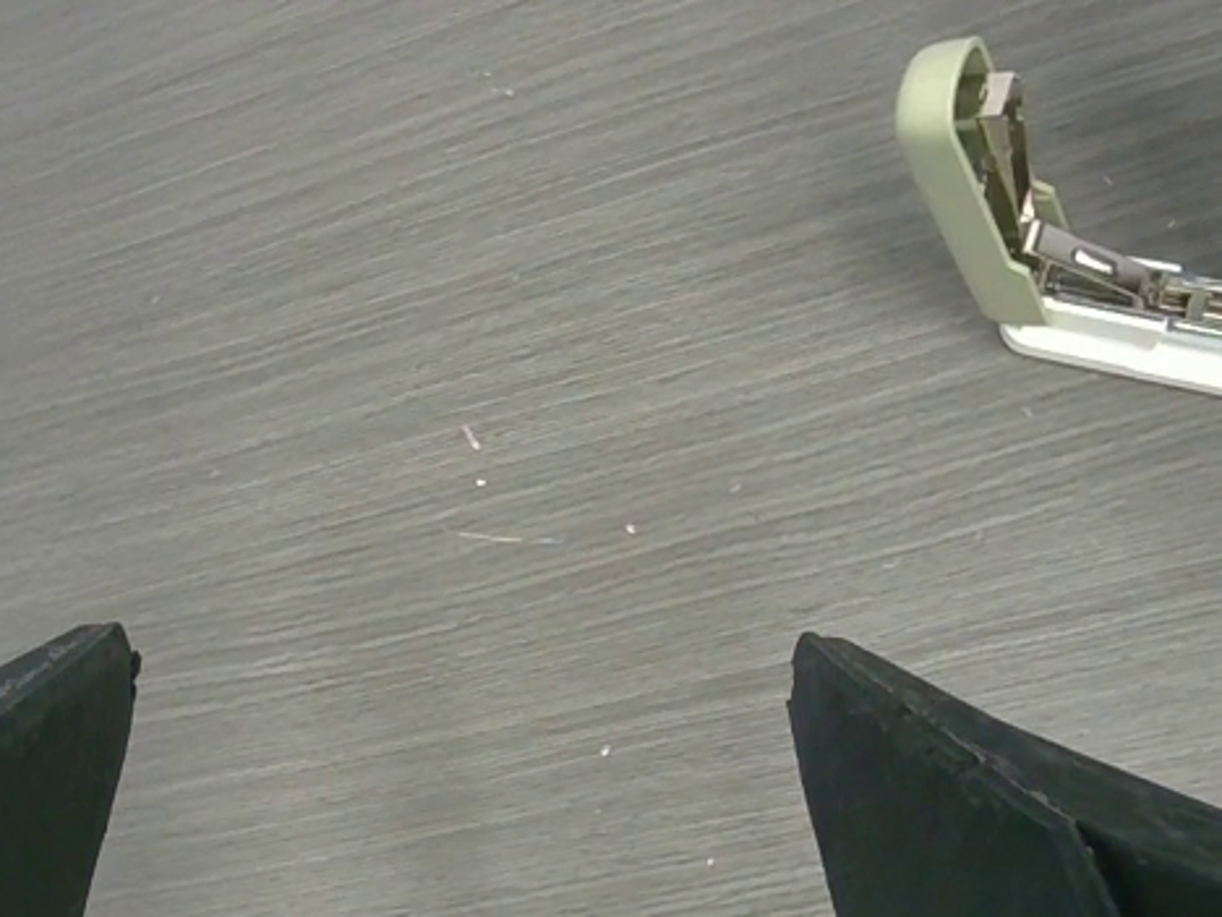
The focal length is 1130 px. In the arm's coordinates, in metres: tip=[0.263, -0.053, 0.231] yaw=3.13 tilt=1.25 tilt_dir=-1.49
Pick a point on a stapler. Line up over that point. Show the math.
Stapler: pixel (1097, 309)
Spot straight below the gripper: (658, 817)
Error right in the image ≈ 0.139 m
Error up in the image ≈ 0.136 m
Image right, in the arm's axes = (cos(yaw), sin(yaw)) = (cos(3.13), sin(3.13)) = (-1.000, 0.012)
Image up, in the arm's axes = (-sin(yaw), cos(yaw)) = (-0.012, -1.000)
Move = error right · image right + error up · image up = 0.139 · (-1.000, 0.012) + 0.136 · (-0.012, -1.000) = (-0.141, -0.134) m
Target = tip + move = (0.263, -0.053) + (-0.141, -0.134) = (0.122, -0.187) m
Length of the move = √((-0.141)² + (-0.134)²) = 0.195 m
Already lined up (within 0.02 m)? 0.195 ≥ 0.02, so no
